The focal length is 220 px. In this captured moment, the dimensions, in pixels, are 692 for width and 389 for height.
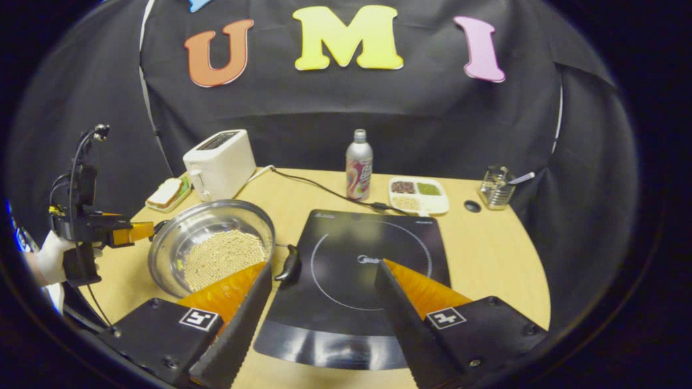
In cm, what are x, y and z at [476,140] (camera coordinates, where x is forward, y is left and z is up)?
(65.6, -49.3, 21.5)

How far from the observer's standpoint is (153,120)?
0.657 m

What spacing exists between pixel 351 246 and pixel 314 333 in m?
0.190

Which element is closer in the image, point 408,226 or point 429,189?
point 408,226

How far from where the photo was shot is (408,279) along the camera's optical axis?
120 millimetres

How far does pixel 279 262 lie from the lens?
380 mm

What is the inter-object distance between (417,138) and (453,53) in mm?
391

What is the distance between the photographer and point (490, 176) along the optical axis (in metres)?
0.494

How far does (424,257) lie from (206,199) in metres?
0.576

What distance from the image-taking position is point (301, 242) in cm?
39.3

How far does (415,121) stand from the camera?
0.663 meters

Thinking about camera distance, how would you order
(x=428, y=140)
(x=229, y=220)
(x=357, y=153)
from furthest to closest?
(x=428, y=140) > (x=357, y=153) > (x=229, y=220)

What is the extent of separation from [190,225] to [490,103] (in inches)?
39.04

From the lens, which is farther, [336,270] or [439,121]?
[439,121]

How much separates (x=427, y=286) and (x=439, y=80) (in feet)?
2.347

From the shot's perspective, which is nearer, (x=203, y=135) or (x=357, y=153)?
(x=357, y=153)

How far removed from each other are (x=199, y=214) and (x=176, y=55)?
0.827m

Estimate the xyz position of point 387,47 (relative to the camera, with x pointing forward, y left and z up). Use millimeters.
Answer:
(525, -156, 532)

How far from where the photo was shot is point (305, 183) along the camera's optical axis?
0.652 metres

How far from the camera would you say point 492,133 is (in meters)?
0.622

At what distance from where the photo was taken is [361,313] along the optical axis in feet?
0.869

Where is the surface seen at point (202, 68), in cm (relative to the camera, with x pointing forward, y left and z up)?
(54.5, 54.6, 56.3)

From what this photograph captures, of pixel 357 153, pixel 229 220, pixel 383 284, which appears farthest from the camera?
pixel 357 153
